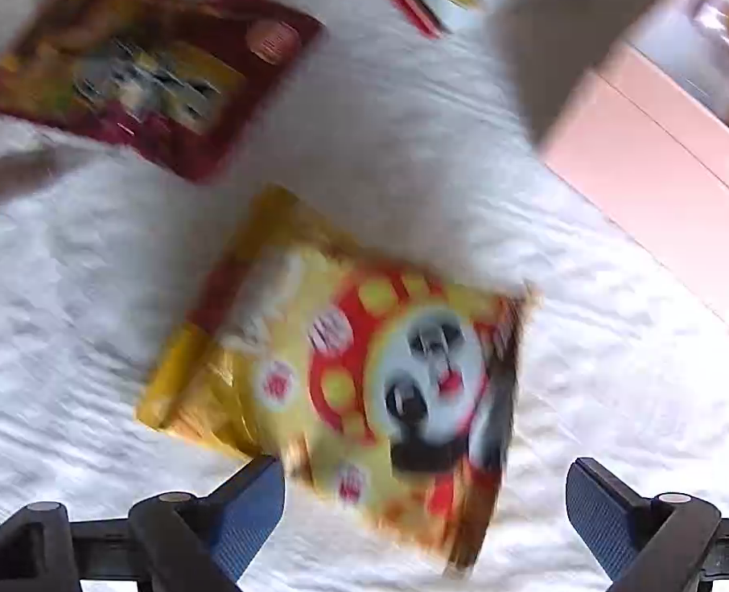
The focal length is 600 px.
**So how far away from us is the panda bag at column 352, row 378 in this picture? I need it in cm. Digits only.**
15.2

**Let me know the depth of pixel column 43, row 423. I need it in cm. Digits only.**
16.5

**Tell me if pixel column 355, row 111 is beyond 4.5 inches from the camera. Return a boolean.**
true

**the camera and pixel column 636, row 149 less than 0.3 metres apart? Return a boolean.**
true

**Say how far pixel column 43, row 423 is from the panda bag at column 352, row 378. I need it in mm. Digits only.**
100

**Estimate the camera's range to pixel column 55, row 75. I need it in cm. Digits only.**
20.8

